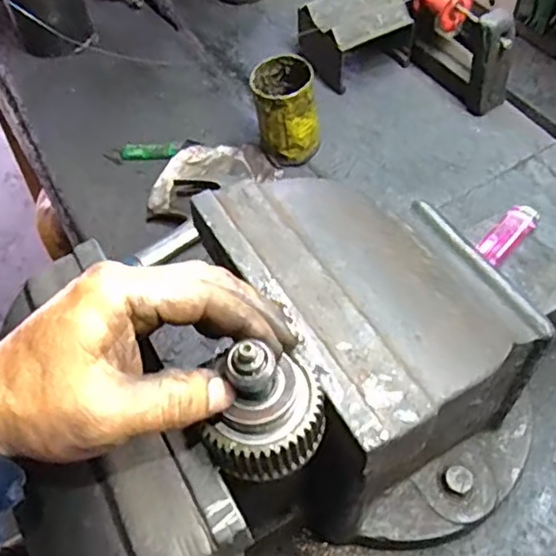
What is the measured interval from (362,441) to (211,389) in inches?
3.22

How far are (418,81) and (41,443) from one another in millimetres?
773

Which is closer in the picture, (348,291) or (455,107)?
(348,291)

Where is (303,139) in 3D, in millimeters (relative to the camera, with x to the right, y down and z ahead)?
(31, -172, 774)

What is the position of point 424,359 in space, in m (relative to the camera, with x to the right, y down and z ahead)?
(0.080, 0.045, 0.346)

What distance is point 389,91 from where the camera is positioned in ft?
2.874

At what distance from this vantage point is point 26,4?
90.1 centimetres

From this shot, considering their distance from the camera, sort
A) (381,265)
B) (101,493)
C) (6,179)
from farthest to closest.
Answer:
(6,179), (381,265), (101,493)

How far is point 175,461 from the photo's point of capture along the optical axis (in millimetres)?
306

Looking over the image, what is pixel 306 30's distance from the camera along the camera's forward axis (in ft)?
2.851

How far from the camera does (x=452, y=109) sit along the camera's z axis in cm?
85.3

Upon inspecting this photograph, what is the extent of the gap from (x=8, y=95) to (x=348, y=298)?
2.643ft

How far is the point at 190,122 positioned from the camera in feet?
2.834

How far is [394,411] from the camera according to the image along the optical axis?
318mm

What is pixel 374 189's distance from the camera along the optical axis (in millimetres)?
770

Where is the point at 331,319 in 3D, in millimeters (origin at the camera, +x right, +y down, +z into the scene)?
(30, 23, 352)

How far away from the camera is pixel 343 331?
0.347 m

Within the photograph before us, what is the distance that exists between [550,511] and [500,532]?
0.049 m

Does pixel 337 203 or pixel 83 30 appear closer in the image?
pixel 337 203

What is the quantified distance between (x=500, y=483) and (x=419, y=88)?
55.9cm

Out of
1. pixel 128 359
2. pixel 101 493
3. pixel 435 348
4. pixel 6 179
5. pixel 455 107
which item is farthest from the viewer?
pixel 6 179

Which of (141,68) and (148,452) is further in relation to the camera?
(141,68)

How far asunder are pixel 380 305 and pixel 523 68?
906 mm
